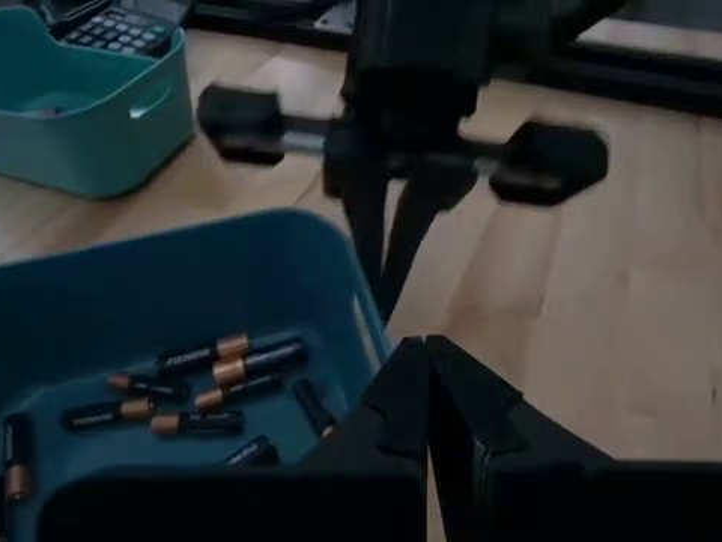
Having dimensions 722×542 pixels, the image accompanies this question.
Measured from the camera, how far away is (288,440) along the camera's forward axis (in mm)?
238

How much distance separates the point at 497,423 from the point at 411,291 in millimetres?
236

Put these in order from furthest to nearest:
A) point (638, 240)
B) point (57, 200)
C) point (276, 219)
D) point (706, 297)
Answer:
point (57, 200)
point (638, 240)
point (706, 297)
point (276, 219)

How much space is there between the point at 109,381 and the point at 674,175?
1.354ft

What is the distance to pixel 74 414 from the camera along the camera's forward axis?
247 millimetres

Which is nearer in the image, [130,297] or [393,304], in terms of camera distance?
[393,304]

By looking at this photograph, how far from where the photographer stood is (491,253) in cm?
32.0

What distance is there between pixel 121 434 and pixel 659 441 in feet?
0.88

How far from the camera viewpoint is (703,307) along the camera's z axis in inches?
11.21

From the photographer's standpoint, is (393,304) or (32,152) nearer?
(393,304)

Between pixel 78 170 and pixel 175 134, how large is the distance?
8.3 centimetres

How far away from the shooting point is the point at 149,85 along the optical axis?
0.35m

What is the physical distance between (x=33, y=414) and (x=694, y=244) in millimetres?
409

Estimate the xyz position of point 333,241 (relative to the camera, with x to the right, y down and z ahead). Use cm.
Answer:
(-1.3, -1.3, 22.6)

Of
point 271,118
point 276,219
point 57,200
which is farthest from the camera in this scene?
point 57,200

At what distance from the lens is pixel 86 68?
0.44 m

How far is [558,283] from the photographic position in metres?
0.30

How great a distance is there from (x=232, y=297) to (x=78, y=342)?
0.268 ft

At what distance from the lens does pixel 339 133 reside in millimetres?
218

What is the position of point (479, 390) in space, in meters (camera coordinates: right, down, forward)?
(0.019, 0.019, 0.076)

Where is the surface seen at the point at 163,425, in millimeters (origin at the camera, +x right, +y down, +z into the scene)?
(-98, 76, 241)

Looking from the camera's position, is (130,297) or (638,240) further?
(638,240)

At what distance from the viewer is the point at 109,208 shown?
1.199 feet
